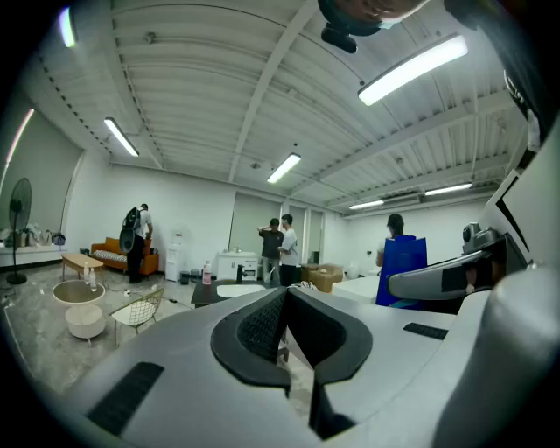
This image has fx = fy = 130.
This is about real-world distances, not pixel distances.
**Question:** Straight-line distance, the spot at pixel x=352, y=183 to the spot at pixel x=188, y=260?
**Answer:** Around 16 feet.

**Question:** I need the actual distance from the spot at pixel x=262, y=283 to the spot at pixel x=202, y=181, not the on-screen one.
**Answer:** Around 11 feet.

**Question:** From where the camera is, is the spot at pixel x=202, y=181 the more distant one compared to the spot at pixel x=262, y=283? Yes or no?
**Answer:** Yes.

